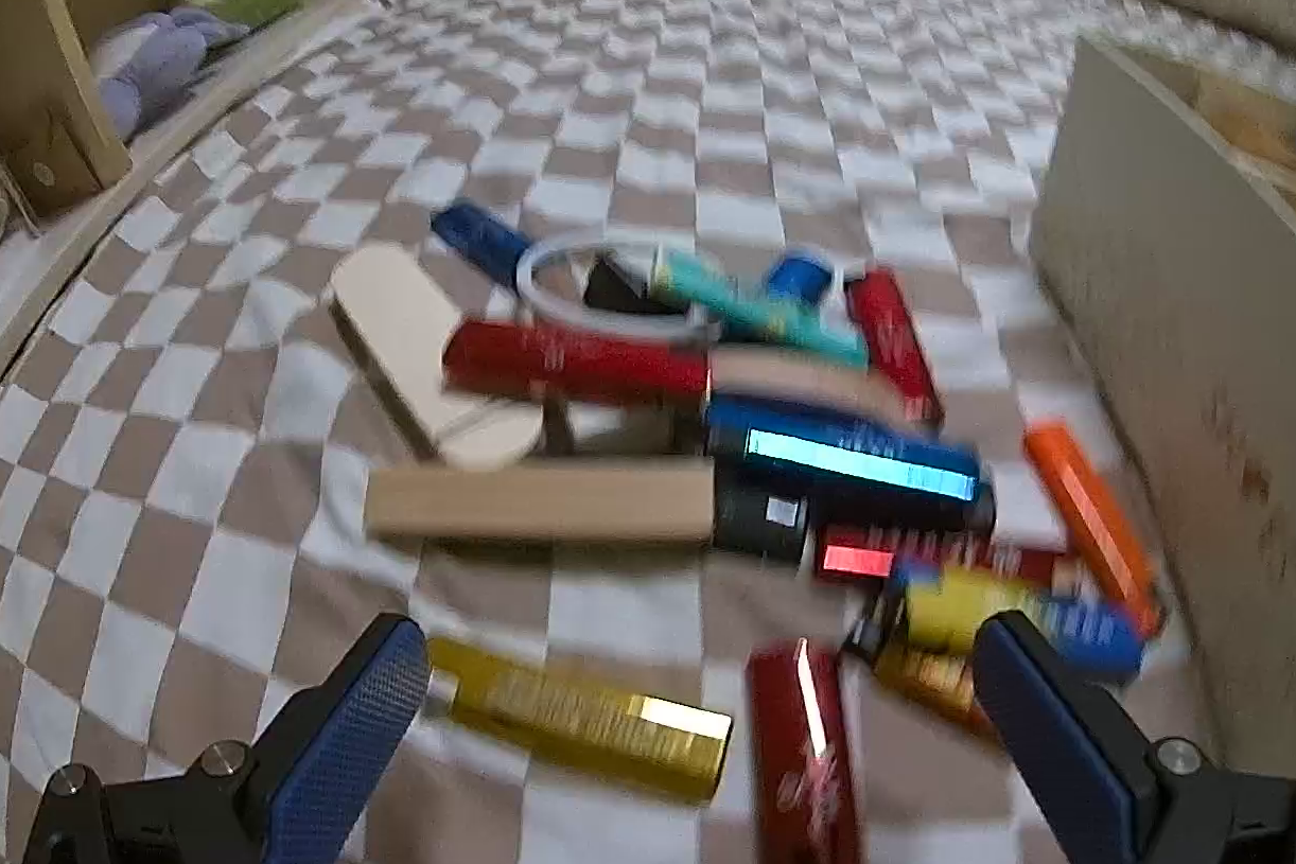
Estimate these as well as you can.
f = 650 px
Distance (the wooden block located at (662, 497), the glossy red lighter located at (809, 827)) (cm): 8.8
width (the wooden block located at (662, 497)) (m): 0.021
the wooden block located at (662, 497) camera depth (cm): 16.4
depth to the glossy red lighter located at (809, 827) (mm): 121
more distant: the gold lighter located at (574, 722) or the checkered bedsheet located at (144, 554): checkered bedsheet
